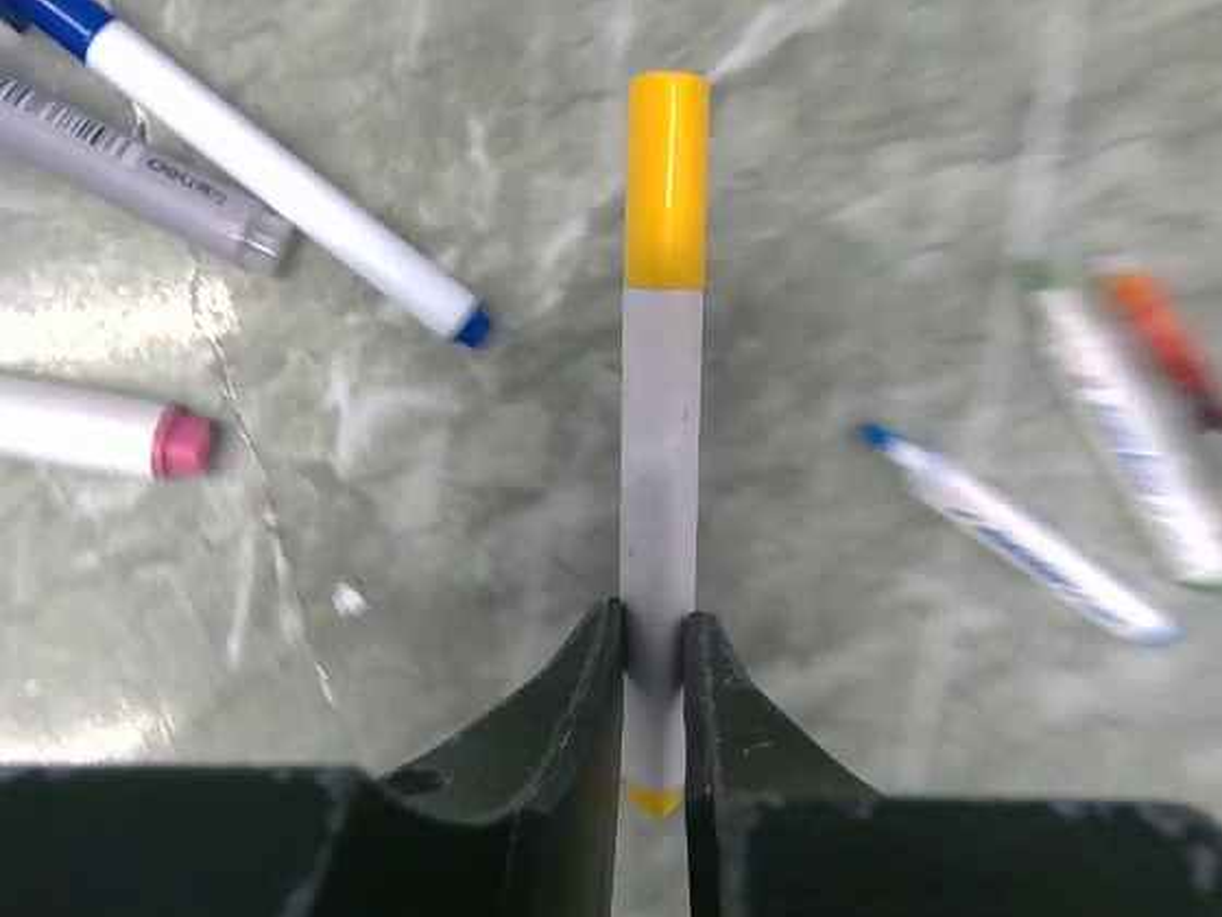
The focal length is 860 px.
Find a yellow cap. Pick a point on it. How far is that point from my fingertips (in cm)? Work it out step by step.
Where the fingertips would meet: at (661, 629), depth: about 14.9 cm
Yellow cap: at (666, 138), depth: about 12.2 cm
Ahead = object depth - fingertip depth = 12.2 - 14.9 = -2.7 cm
Right of the fingertips: about 0.2 cm
Down from the fingertips: about -7.3 cm
Distance = sqrt(ahead^2 + right^2 + down^2) = sqrt((-2.7)^2 + 0.2^2 + (-7.3)^2) = 7.8 cm
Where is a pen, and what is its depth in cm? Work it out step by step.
Location: (46, 134)
Edge pixels: (121, 207), (150, 148)
Size in the image = sqrt((150 - 121)^2 + (207 - 148)^2) = 66 px
Actual size: about 1.0 cm
Depth = focal length * actual size / size in the image = 860 * 1.0 / 66 = 13.0 cm
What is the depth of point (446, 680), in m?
0.173
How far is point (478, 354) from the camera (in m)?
0.164
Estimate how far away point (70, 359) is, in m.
0.141
